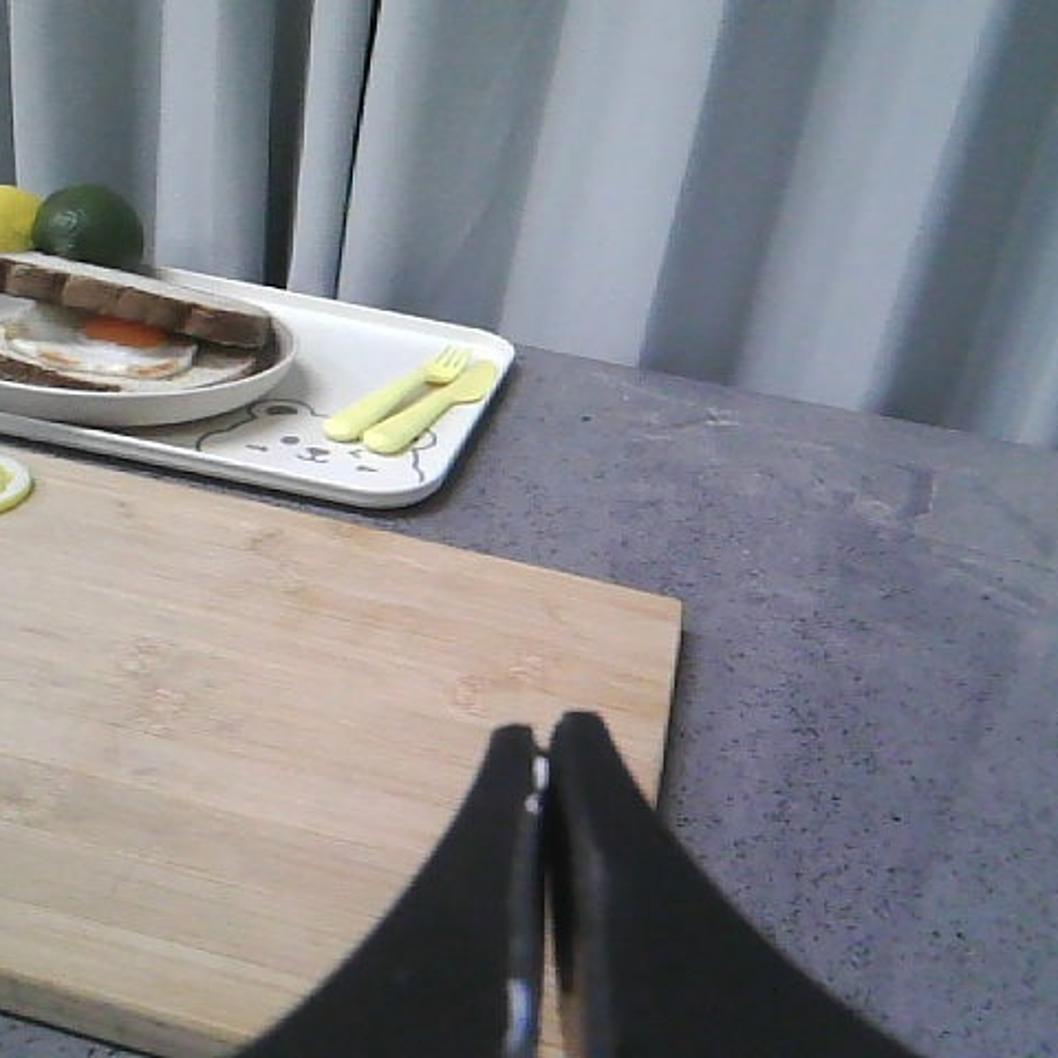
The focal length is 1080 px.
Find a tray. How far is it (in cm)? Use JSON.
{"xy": [267, 441], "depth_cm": 55.9}
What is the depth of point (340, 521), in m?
0.505
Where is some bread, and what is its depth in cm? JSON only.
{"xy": [91, 287], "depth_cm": 55.3}
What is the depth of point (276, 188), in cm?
79.3
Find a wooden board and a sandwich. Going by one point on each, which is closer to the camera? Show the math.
Wooden board: at (164, 726), depth ≈ 33.8 cm
Sandwich: at (100, 329), depth ≈ 57.3 cm
Depths: 33.8 < 57.3
Closer to the camera: wooden board
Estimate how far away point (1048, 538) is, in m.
0.605
